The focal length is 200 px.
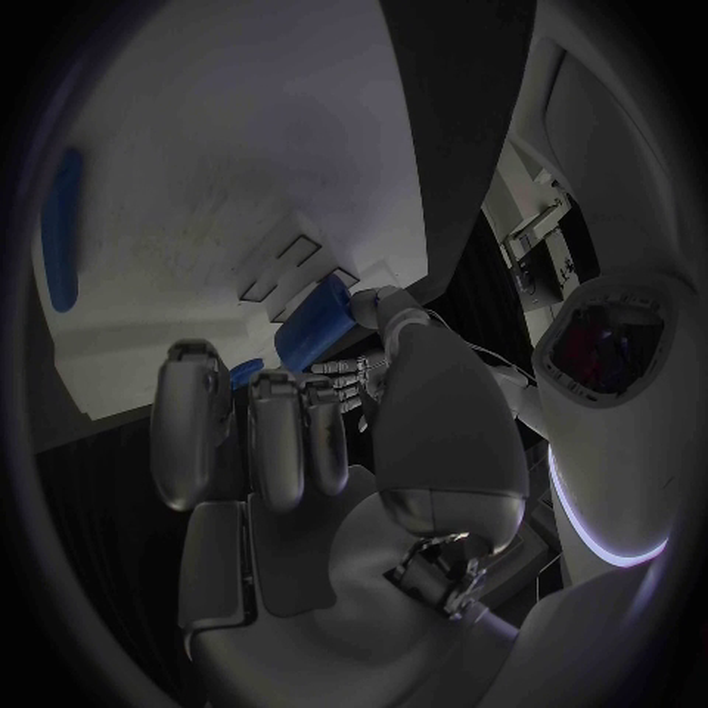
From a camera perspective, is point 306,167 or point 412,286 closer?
point 306,167

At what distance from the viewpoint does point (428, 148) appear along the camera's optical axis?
8.5 cm

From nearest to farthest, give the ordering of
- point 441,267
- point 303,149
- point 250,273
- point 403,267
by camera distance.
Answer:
point 303,149, point 250,273, point 403,267, point 441,267

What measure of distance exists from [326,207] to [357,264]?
82mm

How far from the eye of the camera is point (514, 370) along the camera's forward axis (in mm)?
464

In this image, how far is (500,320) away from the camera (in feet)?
3.394

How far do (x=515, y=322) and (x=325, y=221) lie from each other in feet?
4.548

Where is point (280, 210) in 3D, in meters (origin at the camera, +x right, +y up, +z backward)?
(-0.034, 0.057, -0.086)

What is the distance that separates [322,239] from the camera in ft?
0.359

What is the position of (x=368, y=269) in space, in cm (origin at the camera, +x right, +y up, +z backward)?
(2.0, 6.9, -19.6)

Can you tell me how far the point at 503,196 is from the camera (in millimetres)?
850

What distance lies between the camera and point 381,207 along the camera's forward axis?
119mm

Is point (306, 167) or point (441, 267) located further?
point (441, 267)

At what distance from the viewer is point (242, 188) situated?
2.53 inches

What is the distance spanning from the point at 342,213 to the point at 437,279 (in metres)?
0.356

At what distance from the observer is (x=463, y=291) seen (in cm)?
113.2

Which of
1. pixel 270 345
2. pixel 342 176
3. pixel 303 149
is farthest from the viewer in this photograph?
pixel 270 345

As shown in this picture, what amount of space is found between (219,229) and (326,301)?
0.235ft

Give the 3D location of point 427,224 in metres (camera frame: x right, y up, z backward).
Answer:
(0.075, 0.099, -0.167)

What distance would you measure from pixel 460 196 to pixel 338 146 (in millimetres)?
136

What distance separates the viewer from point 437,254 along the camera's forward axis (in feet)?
0.839

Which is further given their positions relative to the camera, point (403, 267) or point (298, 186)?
point (403, 267)

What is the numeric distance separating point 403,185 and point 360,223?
0.036 m
